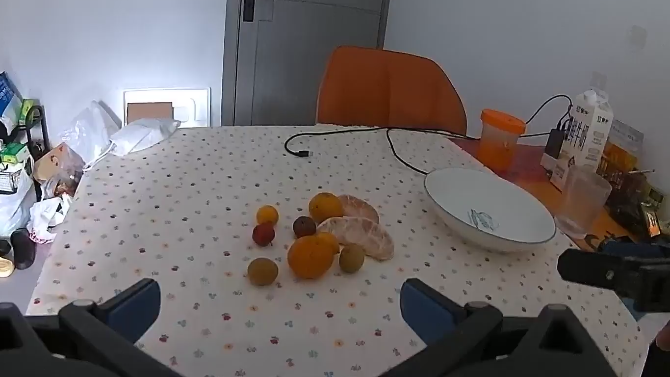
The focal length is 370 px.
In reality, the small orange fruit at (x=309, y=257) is 44 mm wide.
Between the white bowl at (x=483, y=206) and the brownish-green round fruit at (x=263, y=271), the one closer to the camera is the brownish-green round fruit.
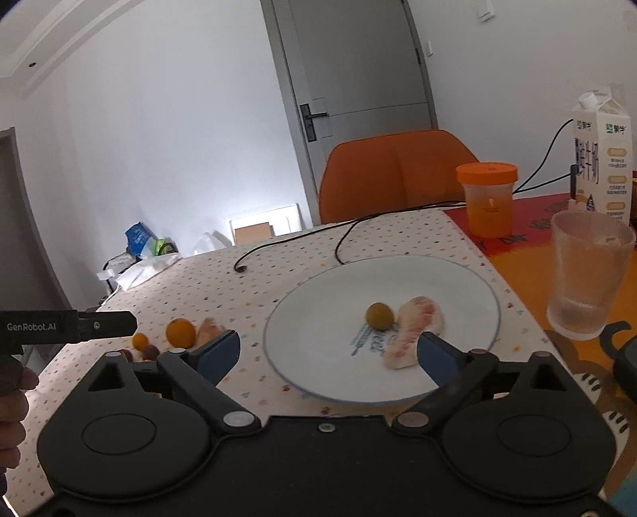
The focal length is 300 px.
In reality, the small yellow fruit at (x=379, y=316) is 26 mm wide.
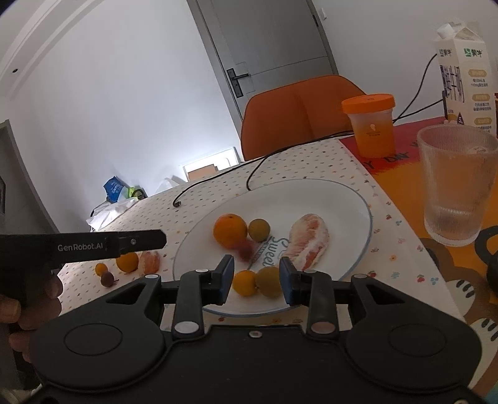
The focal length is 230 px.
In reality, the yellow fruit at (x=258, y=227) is 25 mm wide.
